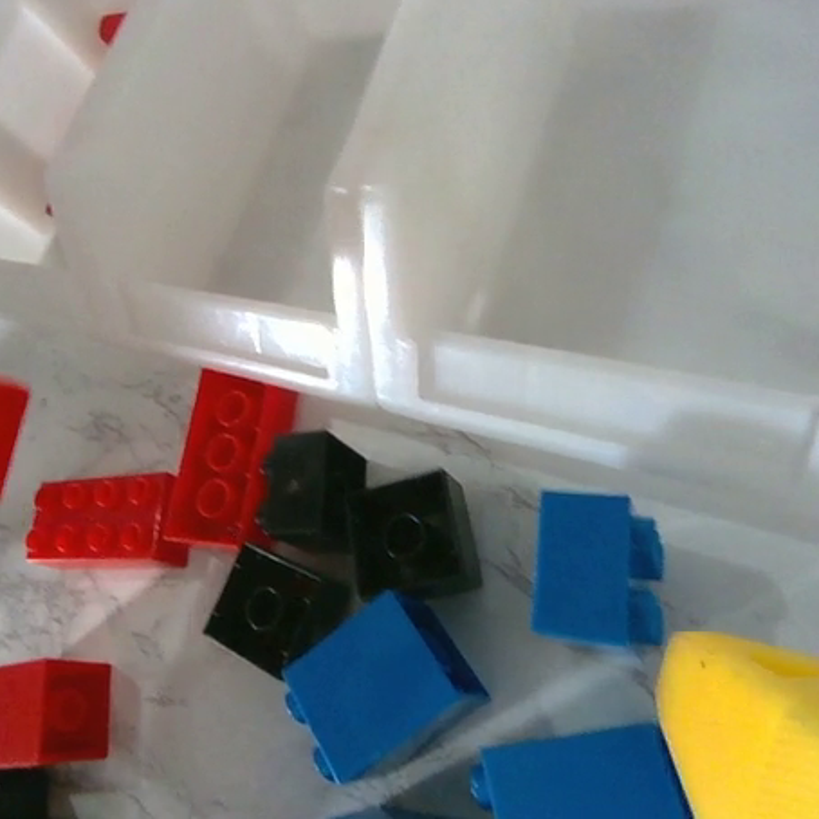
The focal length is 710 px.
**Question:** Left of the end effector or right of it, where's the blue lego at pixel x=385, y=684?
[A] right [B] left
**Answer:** [A] right

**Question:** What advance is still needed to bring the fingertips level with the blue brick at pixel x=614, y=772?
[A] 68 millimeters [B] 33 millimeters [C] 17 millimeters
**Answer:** [B] 33 millimeters

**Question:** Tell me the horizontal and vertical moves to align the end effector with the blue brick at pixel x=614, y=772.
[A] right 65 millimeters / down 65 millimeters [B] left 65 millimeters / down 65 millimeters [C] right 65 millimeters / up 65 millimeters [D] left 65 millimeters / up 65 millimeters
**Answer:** [A] right 65 millimeters / down 65 millimeters

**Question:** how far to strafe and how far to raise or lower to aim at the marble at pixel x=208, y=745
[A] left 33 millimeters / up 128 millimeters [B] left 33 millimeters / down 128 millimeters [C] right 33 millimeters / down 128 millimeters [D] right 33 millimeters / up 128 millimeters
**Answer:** [B] left 33 millimeters / down 128 millimeters

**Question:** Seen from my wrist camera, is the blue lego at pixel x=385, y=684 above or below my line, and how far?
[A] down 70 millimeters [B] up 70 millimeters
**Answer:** [A] down 70 millimeters

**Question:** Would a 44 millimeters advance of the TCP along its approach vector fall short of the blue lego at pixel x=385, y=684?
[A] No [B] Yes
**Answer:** [B] Yes

